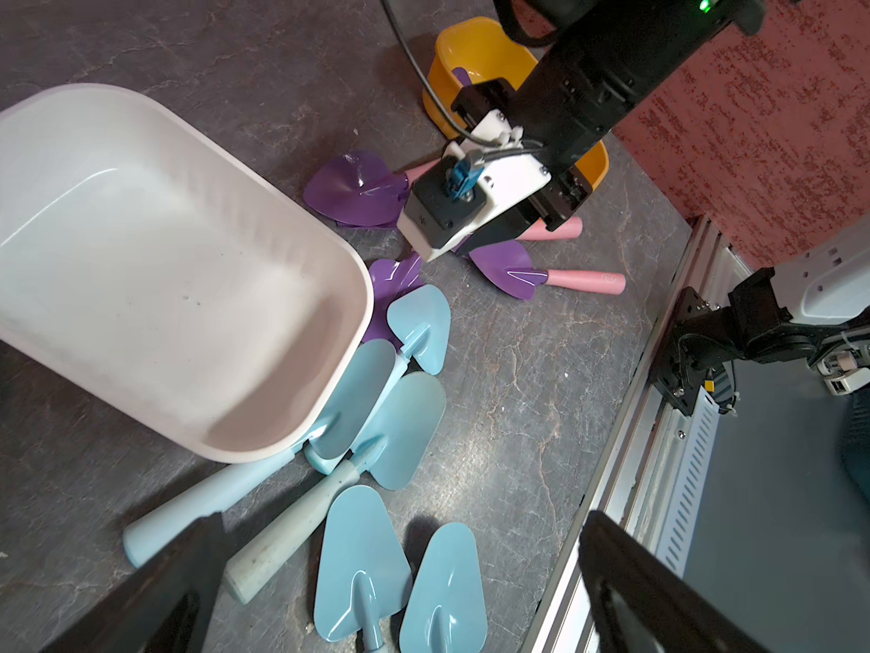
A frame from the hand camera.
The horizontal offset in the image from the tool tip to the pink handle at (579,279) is 9 in to the right.
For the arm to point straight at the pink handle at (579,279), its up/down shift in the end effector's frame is 3 in down.
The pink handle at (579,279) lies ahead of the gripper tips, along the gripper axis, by 14 in.
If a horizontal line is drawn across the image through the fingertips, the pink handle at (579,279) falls above it.
